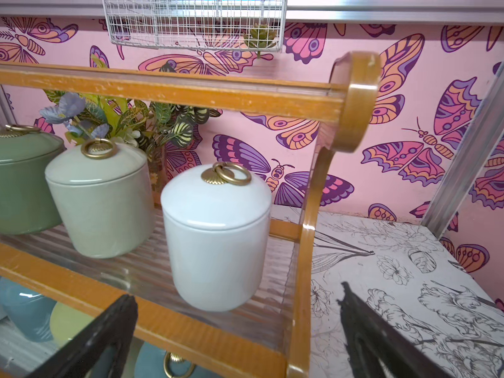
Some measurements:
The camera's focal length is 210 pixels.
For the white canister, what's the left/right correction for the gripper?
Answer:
left by 12 mm
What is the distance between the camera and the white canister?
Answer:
roughly 122 mm
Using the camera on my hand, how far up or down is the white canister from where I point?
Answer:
up by 10 mm
